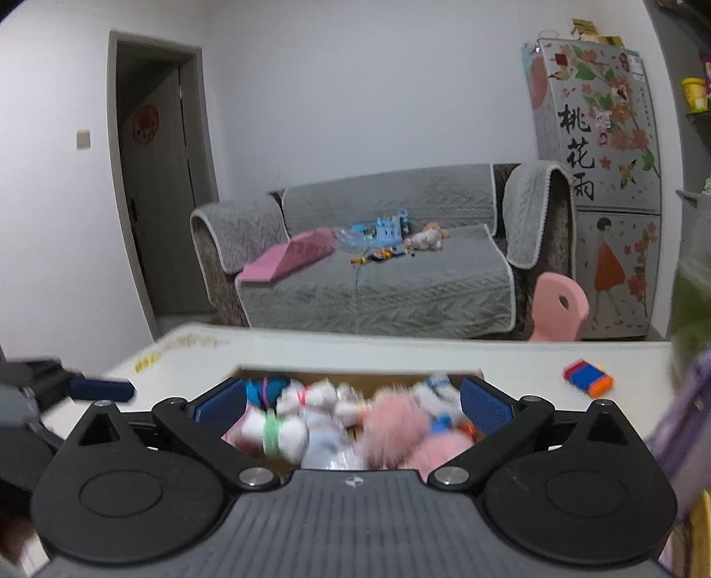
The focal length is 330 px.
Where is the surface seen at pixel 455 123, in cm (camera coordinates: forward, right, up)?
(147.9, 52.4, 92.9)

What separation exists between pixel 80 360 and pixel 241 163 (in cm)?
153.2

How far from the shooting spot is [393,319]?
3.972 feet

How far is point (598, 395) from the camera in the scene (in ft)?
1.057

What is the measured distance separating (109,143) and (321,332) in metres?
1.473

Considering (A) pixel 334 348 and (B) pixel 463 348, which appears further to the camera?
(A) pixel 334 348

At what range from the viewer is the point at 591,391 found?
32.6cm

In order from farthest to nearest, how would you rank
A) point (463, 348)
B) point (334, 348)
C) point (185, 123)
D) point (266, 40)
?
point (185, 123) → point (266, 40) → point (334, 348) → point (463, 348)

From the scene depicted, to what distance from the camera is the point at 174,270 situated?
227.3 centimetres

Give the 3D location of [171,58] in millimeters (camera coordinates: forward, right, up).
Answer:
(1536, -1249, 1671)

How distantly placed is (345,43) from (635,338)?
213.1 cm

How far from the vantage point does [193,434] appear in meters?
0.071

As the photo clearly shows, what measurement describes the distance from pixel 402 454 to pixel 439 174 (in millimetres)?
1513

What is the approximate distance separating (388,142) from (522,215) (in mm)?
958

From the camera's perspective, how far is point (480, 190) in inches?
56.88

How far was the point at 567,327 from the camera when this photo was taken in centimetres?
64.4

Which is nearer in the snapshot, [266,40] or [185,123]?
[266,40]

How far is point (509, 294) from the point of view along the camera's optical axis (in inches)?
40.58

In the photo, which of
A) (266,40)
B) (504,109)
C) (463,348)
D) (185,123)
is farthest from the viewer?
(185,123)

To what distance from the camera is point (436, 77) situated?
1.411 metres

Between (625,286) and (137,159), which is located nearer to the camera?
(625,286)

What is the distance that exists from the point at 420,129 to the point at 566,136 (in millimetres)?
813

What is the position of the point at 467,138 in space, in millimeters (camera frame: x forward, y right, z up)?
(1490, 582, 848)
